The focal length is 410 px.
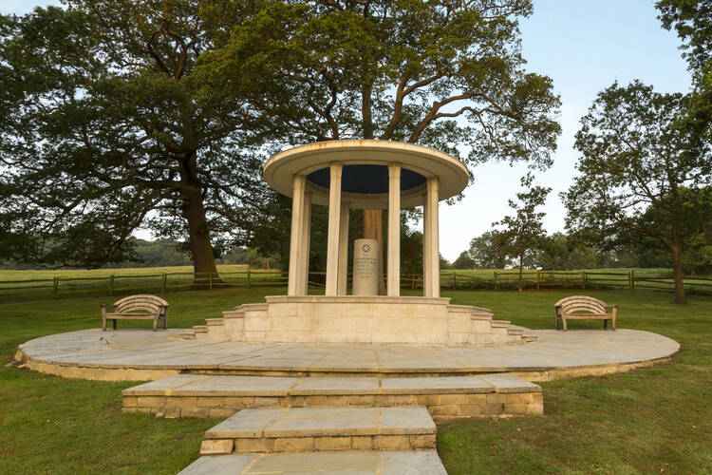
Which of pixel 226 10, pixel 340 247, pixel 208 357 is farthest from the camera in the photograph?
pixel 226 10

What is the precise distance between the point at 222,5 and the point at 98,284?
2045cm

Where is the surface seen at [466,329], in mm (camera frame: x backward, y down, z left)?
(-9555, 2135, -2577)

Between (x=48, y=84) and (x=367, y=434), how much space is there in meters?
25.3

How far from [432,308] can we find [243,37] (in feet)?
47.2

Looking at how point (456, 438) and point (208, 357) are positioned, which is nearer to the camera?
point (456, 438)

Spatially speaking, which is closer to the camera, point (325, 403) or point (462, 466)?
point (462, 466)

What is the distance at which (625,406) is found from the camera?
4.93 meters

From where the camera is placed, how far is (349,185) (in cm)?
1445

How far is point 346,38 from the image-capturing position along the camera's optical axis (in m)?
17.6

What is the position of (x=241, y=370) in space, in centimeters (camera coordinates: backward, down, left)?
(-580, 189, 162)

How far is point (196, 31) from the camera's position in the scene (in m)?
25.4

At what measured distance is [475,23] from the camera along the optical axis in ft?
62.7

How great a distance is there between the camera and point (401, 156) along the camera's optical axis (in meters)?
10.2

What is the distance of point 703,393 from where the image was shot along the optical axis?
544 centimetres

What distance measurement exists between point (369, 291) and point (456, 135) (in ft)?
51.0

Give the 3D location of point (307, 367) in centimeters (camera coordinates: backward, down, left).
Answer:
(-573, 181, 68)

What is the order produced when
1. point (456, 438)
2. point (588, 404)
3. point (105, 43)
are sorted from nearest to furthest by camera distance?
point (456, 438), point (588, 404), point (105, 43)

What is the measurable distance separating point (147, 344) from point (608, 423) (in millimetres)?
8678

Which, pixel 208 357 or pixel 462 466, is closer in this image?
pixel 462 466

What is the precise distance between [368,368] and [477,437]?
1940 millimetres

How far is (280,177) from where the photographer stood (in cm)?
1179

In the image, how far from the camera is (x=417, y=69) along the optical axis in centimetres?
1892
